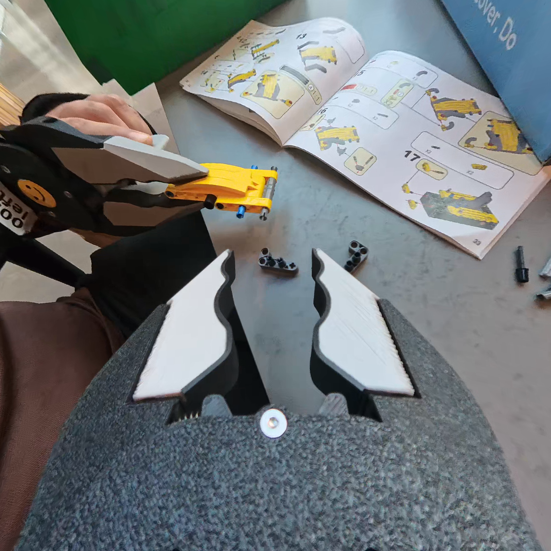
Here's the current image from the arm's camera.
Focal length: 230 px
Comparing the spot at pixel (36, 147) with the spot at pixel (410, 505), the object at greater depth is the spot at pixel (36, 147).
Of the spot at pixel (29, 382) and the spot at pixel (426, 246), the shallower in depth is the spot at pixel (426, 246).
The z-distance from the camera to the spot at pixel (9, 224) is 7 inches.
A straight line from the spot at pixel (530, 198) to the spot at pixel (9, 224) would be 15 inches long.
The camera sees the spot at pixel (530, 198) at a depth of 6 inches.
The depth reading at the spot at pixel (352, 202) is 7 inches.
